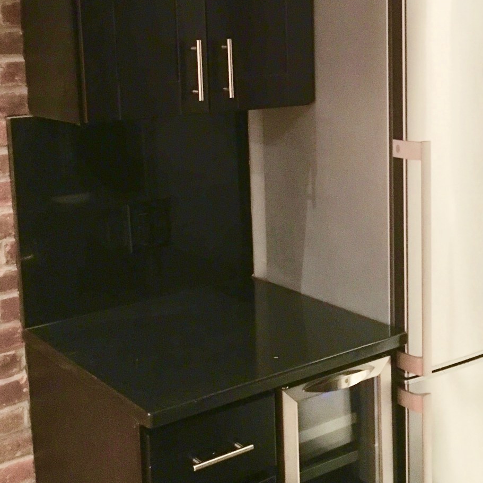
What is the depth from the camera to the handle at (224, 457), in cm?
167.7
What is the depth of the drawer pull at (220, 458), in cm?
167.7
